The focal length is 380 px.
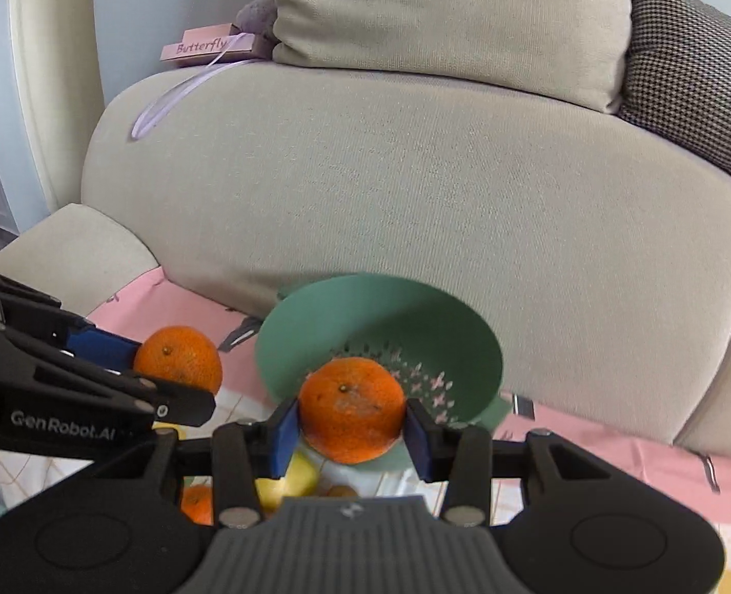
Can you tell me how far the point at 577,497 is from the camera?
0.182ft

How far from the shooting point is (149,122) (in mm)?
423

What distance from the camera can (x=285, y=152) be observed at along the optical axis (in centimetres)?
38.0

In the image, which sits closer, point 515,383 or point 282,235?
point 515,383

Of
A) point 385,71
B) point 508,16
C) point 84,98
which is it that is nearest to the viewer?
point 508,16

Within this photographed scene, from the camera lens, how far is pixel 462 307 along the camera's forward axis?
0.342 meters

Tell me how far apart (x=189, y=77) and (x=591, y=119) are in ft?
1.621

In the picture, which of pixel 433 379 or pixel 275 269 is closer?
pixel 433 379

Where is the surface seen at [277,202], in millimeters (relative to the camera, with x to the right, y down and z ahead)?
(-93, -101, 394)

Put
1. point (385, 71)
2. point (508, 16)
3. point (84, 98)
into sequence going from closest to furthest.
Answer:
point (508, 16) → point (385, 71) → point (84, 98)

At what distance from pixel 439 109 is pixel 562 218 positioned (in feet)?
0.502

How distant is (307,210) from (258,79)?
0.184m

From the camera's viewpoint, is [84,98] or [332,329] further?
[84,98]

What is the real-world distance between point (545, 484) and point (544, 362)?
32.3 cm

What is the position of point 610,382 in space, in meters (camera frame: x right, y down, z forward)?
(0.254, 0.085, 0.332)

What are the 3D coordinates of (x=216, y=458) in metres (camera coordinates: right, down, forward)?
(-0.033, 0.035, 0.075)

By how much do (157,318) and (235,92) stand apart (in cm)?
29.4

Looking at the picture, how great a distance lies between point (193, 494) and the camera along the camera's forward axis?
22.7 cm

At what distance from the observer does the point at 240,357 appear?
1.227 ft

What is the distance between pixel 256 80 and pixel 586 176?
37.5 cm

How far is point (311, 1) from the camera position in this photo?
1.095 feet

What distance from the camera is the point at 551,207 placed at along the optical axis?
313 mm

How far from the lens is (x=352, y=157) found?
0.360 m
